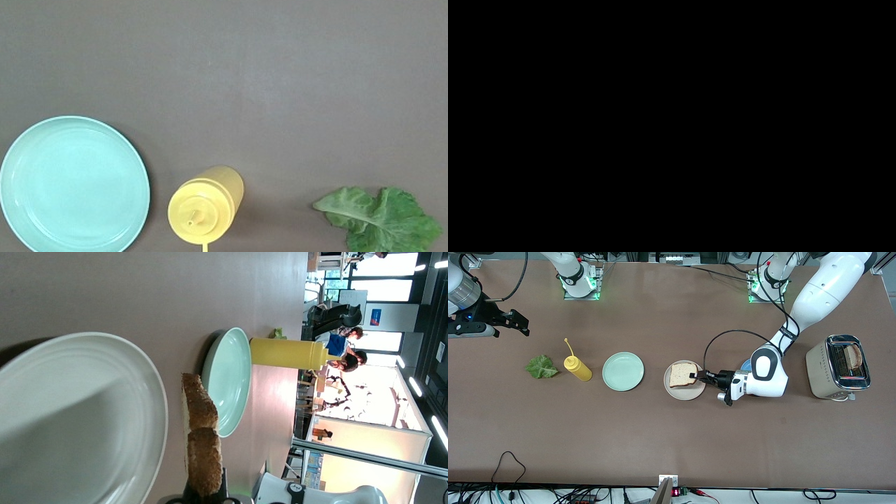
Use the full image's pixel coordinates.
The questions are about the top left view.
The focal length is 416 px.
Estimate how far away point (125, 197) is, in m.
0.556
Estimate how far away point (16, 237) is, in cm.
57.2
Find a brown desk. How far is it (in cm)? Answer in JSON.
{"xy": [361, 46], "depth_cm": 54.2}
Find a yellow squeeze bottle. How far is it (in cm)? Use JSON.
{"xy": [204, 207], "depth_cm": 39.8}
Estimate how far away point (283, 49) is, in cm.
54.3
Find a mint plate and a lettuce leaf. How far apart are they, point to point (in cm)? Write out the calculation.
Mint plate: at (74, 189), depth ≈ 55.7 cm
Lettuce leaf: at (383, 229), depth ≈ 55.0 cm
Offset in the image plane ≈ 41.7 cm
Depth offset = 55.7 - 55.0 = 0.7 cm
Total distance = sqrt(offset in the image plane^2 + depth offset^2) = sqrt(41.7^2 + 0.7^2) = 41.7 cm
